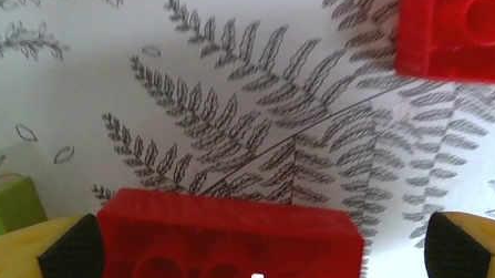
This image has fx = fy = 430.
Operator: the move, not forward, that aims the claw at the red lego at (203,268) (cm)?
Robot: left by 1.3, down by 0.8
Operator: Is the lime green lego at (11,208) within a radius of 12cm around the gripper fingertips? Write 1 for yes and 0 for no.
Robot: 1
